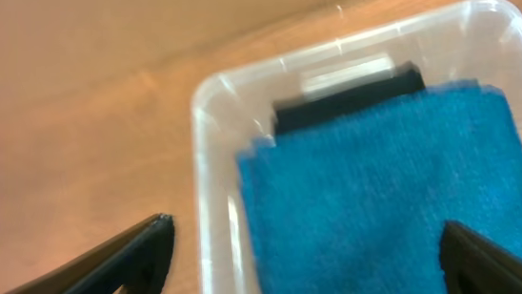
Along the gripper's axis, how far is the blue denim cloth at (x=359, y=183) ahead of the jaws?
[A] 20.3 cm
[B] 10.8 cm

[B] 10.8 cm

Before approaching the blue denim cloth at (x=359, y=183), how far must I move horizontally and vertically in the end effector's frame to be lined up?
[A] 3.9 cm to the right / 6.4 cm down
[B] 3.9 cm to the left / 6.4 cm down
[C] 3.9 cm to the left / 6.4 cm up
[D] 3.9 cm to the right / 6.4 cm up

[A] 3.9 cm to the right / 6.4 cm down

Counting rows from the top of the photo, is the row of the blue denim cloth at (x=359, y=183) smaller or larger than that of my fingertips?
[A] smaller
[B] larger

[A] smaller

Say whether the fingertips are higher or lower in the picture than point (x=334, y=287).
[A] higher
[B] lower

[A] higher

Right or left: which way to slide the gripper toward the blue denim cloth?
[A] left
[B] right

[B] right

